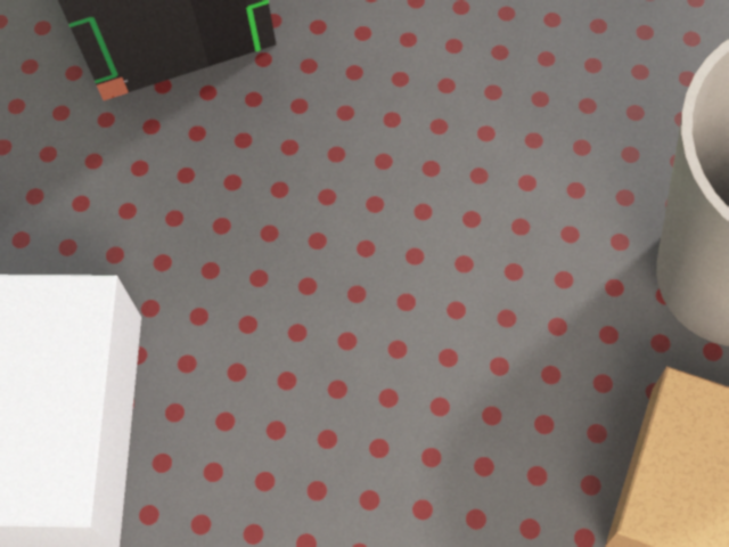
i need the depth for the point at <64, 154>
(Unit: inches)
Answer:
Depth: 19.3 in.
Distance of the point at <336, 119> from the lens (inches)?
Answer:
That's 19.4 in.
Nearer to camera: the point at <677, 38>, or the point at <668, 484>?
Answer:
The point at <668, 484> is closest.
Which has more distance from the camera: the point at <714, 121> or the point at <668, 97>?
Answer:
The point at <668, 97> is further away.
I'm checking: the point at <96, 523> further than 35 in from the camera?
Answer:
No
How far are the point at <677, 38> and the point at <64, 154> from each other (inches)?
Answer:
Approximately 9.9 in.
